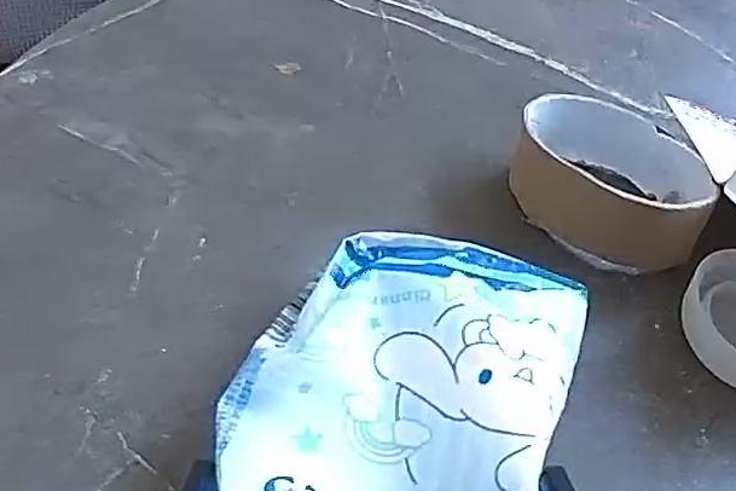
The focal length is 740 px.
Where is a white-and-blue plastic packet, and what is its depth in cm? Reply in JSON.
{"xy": [416, 422], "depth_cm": 12.7}
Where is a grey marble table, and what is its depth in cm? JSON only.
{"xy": [94, 242], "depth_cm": 17.1}
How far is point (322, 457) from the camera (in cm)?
12.1
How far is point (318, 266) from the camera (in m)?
0.17
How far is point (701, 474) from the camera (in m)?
0.15
